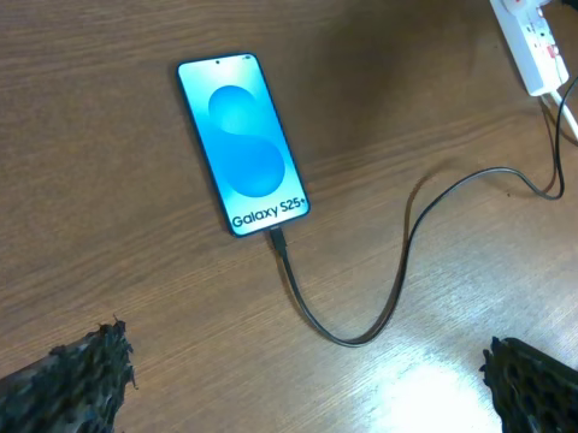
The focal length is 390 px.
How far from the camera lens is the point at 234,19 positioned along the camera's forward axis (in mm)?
375

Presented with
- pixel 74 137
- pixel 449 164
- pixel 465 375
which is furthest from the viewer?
pixel 449 164

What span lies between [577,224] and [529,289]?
0.13 m

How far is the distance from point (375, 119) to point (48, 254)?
1.034 feet

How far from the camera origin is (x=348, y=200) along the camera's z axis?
380 millimetres

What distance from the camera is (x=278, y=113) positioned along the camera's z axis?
0.37m

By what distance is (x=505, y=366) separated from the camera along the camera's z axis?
85mm

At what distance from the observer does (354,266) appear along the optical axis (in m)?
0.37

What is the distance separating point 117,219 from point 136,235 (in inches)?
0.73

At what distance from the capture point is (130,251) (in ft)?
1.02

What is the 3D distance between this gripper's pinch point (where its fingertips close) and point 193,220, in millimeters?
251

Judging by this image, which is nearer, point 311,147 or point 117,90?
point 117,90

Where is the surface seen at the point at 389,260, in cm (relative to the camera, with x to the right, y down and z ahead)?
(10.0, 4.4, 38.3)

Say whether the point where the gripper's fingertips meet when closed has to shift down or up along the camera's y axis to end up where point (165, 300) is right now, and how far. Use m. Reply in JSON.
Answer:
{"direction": "down", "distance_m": 0.031}

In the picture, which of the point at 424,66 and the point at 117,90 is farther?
the point at 424,66

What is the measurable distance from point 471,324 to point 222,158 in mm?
306

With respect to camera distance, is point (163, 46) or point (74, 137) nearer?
point (74, 137)

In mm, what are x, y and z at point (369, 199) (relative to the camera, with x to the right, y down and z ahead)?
(80, -17, 387)

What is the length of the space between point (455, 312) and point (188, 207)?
0.29 metres

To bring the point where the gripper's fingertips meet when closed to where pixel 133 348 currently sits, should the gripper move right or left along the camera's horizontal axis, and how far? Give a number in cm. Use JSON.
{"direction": "left", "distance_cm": 12.2}

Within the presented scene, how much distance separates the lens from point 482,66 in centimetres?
47.3

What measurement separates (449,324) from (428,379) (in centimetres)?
6.0

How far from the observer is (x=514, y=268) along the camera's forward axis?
17.10 inches

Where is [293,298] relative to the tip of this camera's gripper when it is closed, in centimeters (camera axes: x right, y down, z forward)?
(-0.1, 3.8, 25.0)

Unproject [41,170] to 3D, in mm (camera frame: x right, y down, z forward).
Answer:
(-184, -35, 301)

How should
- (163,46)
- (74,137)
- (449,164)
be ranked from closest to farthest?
(74,137) → (163,46) → (449,164)

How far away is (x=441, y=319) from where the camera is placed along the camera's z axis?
1.281ft
